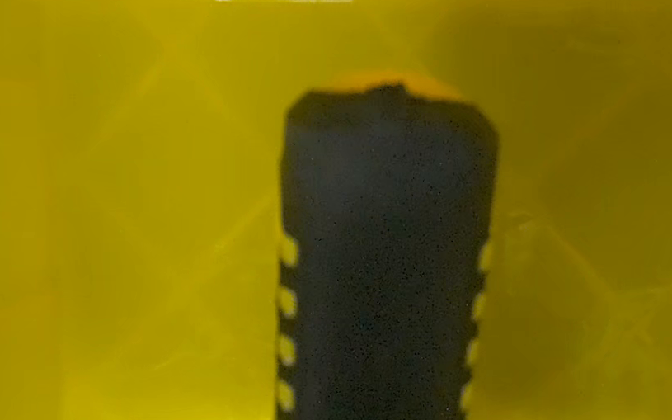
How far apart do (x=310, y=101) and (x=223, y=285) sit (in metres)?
0.073

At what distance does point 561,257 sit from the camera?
105mm

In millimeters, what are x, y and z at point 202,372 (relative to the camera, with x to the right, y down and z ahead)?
(-29, 35, 126)

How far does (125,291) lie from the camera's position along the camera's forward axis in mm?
126

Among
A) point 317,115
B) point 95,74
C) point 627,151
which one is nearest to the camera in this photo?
point 317,115

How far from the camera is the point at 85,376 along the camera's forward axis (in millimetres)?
132

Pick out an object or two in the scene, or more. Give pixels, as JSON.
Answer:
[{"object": "screwdriver", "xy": [387, 276]}]

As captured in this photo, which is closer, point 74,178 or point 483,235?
point 483,235

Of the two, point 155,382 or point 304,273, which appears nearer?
point 304,273

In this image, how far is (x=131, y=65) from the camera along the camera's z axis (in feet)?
0.385

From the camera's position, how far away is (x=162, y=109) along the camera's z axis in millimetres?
118

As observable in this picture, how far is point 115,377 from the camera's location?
130mm

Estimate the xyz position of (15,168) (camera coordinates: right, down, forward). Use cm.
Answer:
(-6.4, -0.7, 11.9)

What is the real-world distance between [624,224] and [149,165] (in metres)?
0.096

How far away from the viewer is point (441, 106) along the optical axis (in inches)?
2.08

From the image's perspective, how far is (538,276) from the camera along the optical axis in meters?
0.107

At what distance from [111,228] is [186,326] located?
0.025 meters
